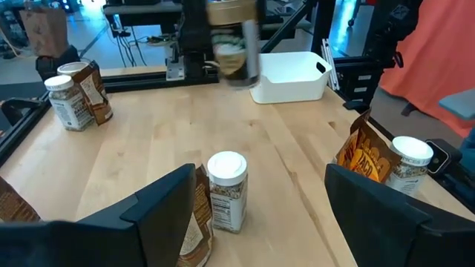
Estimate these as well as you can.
1. How long is the white-lidded jar at (67, 99) at its longest point? Give it in inches.
It's 4.4 in long.
